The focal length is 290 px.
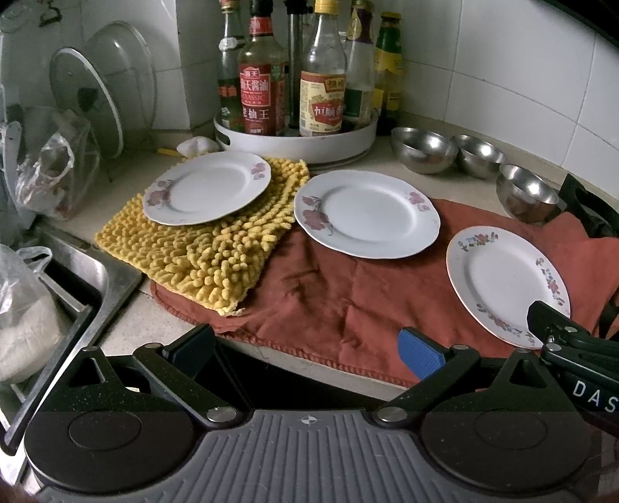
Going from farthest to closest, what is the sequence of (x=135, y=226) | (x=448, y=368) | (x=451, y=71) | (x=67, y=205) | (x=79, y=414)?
(x=451, y=71) → (x=67, y=205) → (x=135, y=226) → (x=448, y=368) → (x=79, y=414)

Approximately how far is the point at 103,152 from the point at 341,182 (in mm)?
474

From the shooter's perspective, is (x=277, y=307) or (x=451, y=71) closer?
(x=277, y=307)

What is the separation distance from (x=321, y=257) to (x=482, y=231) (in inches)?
8.18

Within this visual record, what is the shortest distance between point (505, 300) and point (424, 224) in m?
0.130

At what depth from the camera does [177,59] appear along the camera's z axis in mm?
376

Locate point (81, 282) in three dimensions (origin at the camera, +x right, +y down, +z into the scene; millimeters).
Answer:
(-289, 27, 290)

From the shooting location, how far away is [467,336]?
227 millimetres

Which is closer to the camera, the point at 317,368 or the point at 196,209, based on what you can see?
the point at 317,368

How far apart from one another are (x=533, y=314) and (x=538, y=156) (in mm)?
597

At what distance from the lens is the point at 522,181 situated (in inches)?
14.36

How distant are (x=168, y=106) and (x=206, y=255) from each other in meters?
0.379

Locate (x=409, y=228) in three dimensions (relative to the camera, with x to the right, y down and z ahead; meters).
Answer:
(0.122, -0.039, 0.324)

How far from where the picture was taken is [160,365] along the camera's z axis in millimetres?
81

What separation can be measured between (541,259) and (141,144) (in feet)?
2.358

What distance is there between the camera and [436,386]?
70 millimetres

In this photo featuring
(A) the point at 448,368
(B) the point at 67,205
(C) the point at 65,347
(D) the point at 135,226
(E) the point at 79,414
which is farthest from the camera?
(B) the point at 67,205

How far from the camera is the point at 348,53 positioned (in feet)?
1.149

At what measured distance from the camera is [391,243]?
0.302m

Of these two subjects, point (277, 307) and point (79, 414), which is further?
point (277, 307)

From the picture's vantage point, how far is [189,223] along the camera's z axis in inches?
11.76

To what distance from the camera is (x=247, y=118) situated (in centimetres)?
38.2

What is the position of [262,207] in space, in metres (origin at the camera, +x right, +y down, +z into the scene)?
(-0.050, -0.064, 0.338)
